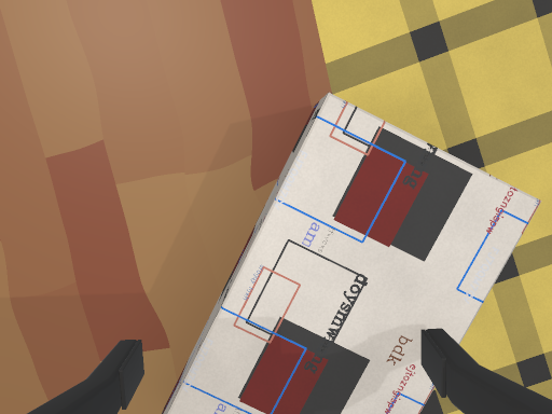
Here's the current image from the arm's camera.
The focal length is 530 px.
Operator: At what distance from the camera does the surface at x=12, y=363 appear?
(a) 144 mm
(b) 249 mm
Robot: b
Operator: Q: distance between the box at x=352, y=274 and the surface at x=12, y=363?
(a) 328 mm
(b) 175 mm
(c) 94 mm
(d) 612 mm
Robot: b
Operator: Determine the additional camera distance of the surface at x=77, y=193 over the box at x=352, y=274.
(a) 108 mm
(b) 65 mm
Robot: b
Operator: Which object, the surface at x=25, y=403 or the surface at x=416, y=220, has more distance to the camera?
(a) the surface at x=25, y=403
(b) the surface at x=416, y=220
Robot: a
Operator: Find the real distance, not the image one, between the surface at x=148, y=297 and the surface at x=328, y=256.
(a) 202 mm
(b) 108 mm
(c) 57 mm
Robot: b
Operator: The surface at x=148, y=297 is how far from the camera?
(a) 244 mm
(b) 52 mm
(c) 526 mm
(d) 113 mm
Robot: a
